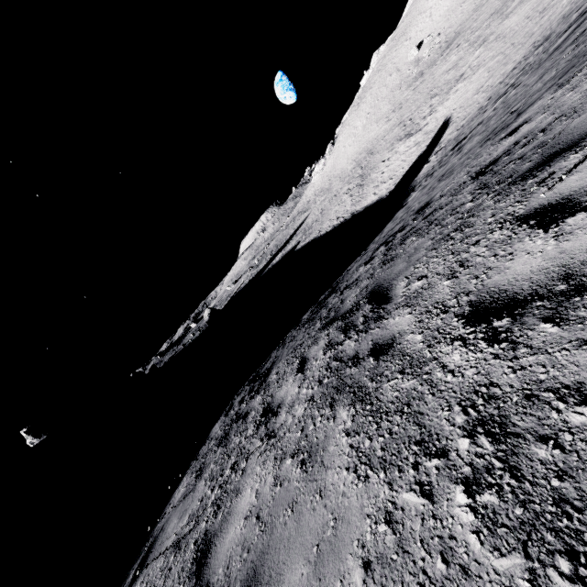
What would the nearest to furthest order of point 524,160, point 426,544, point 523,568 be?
point 523,568 → point 426,544 → point 524,160

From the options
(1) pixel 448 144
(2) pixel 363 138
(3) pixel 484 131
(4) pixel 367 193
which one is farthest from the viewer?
(2) pixel 363 138

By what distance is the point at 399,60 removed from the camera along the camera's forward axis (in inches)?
2309

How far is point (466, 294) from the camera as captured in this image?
8.98ft

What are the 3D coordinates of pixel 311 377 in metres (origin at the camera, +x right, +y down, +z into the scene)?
(0.28, 1.30, 4.56)

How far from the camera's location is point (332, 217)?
4656cm

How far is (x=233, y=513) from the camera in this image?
347 centimetres

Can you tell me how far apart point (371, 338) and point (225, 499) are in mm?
2943

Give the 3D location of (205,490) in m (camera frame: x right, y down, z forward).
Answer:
(-1.48, 3.32, 4.95)

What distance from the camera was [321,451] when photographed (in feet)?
9.46

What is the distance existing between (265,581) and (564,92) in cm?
727

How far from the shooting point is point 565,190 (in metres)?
2.53

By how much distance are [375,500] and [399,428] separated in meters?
0.53

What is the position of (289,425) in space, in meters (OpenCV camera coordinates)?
(-0.06, 1.77, 3.95)

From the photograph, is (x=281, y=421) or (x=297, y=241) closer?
(x=281, y=421)

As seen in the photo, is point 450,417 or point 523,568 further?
point 450,417

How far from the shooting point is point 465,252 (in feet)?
10.7

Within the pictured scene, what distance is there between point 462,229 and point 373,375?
86.6 inches

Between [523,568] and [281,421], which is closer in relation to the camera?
[523,568]

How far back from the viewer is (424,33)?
2114 inches

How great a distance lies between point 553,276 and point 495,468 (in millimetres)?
1375

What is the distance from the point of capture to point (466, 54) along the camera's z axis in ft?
106

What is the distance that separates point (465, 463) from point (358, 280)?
5909 mm
